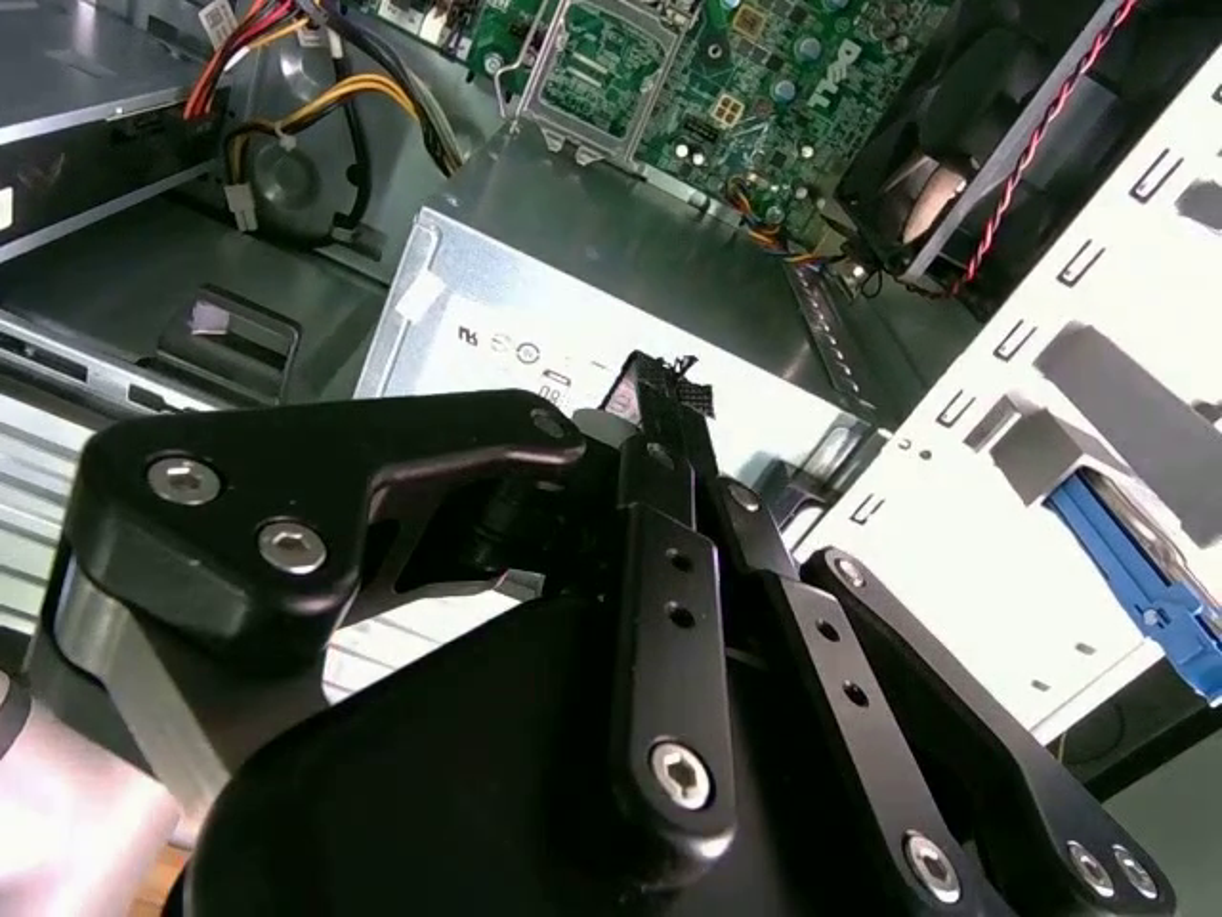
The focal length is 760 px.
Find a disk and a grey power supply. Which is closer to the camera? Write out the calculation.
Disk: pixel (1146, 583), depth ≈ 30.0 cm
Grey power supply: pixel (575, 287), depth ≈ 20.0 cm
Comparison: 20.0 < 30.0
Closer: grey power supply
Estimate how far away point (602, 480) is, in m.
0.119
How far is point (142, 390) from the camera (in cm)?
21.4
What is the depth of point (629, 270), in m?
0.224
